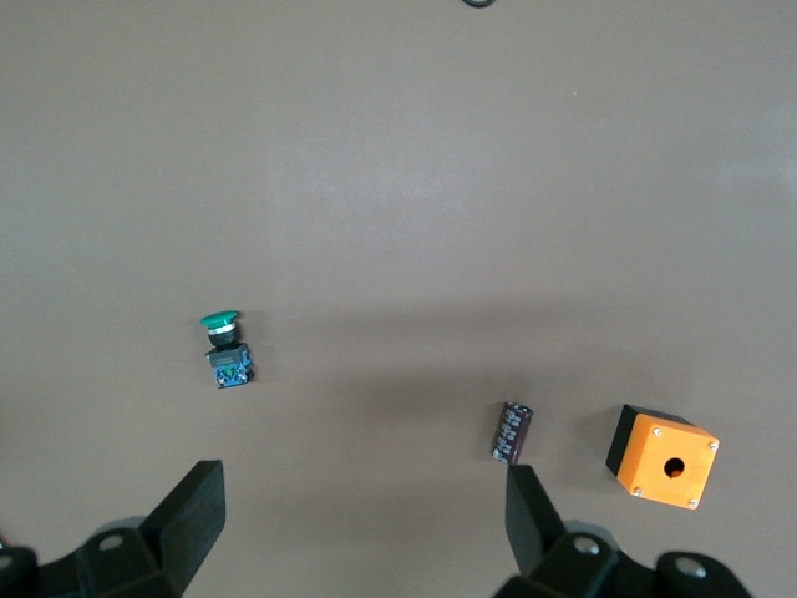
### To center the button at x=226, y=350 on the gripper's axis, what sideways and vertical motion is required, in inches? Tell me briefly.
Shift 6.7 inches left and 1.2 inches down.

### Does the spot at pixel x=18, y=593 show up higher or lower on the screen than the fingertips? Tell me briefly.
In the 2D image, the spot at pixel x=18, y=593 appears lower than the fingertips.

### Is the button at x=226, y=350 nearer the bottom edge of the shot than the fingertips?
No.

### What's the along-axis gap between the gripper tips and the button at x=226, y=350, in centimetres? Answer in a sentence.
In the pointing direction, the distance still to close between the jaws and the button at x=226, y=350 is 33.9 centimetres.

